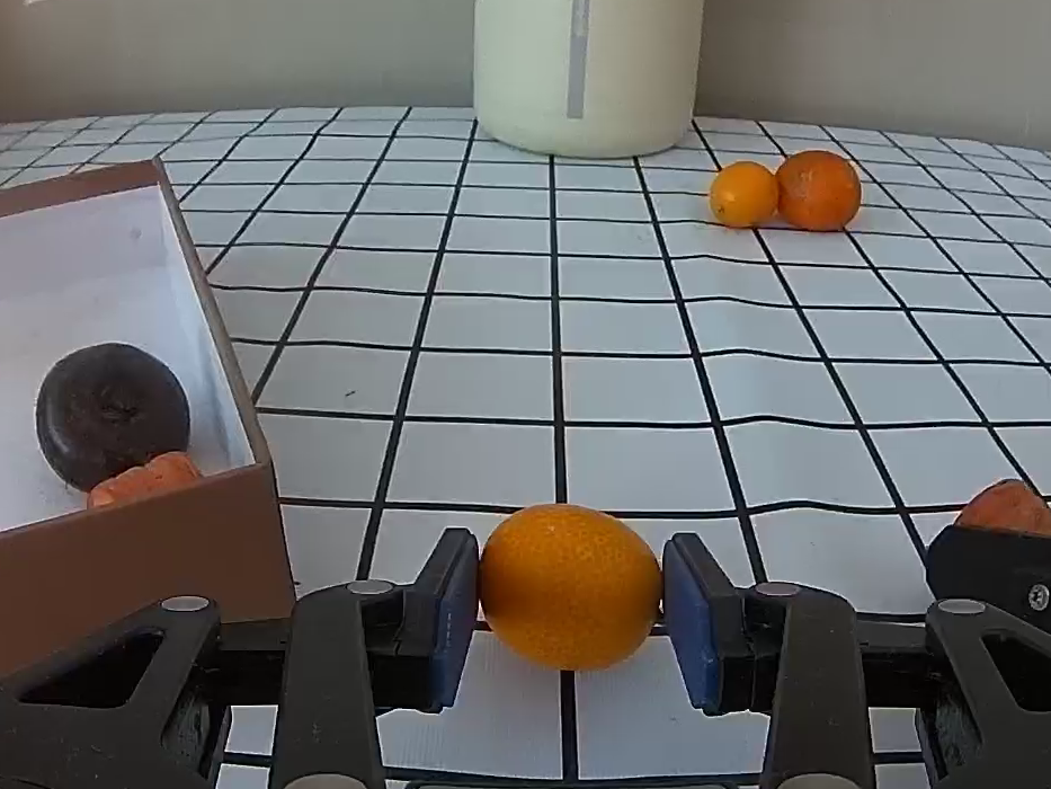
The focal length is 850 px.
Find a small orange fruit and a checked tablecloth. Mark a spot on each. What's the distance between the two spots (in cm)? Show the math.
Small orange fruit: at (571, 586), depth ≈ 14.0 cm
Checked tablecloth: at (913, 361), depth ≈ 29.2 cm
Offset across the image ≈ 13.0 cm
Depth offset = 29.2 - 14.0 = 15.2 cm
Straight-line distance = √(offset across the image² + depth offset²) = √(13.0² + 15.2²) = 20.0 cm
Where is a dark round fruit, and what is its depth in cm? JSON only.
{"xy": [113, 414], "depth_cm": 19.3}
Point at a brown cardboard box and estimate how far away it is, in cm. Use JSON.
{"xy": [11, 575], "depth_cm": 12.8}
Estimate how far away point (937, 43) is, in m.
0.563
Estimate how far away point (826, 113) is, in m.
0.589
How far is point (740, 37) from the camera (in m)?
0.562
